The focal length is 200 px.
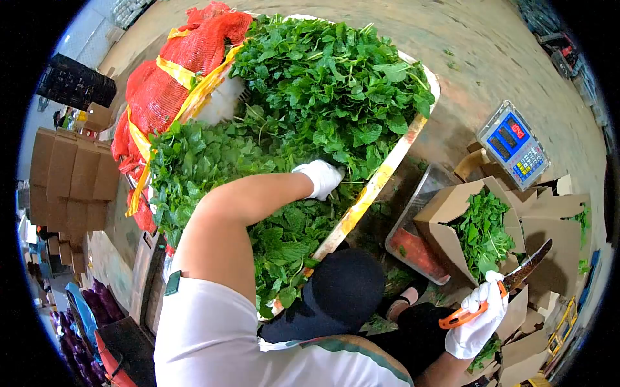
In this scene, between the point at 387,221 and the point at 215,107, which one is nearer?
the point at 215,107

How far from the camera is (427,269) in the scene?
53.7cm

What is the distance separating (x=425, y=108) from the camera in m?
0.287

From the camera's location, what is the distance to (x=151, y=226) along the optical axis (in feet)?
1.506

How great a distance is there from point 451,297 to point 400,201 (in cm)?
47.0

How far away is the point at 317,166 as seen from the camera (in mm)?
430

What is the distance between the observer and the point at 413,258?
544 mm

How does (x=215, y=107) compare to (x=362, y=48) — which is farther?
(x=215, y=107)

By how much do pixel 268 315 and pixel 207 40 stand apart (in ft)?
2.124

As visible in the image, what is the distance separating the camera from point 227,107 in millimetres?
476

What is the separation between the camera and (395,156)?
1.085 feet

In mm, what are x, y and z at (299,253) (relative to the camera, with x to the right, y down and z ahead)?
(-26, 90, 312)

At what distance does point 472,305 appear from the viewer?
0.180 metres

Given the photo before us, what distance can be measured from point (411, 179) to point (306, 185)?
460mm

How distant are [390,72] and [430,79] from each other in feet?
0.464

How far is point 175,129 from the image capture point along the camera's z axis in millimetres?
351

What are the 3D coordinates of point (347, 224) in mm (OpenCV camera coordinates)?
(52, 44, 327)

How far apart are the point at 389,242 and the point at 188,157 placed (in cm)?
57.2

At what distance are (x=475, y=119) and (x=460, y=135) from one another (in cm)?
14.6

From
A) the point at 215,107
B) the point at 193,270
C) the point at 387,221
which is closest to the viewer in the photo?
the point at 193,270

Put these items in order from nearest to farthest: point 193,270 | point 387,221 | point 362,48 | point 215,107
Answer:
point 193,270 < point 362,48 < point 215,107 < point 387,221

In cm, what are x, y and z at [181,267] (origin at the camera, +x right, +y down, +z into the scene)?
(-11.9, 6.1, 13.7)
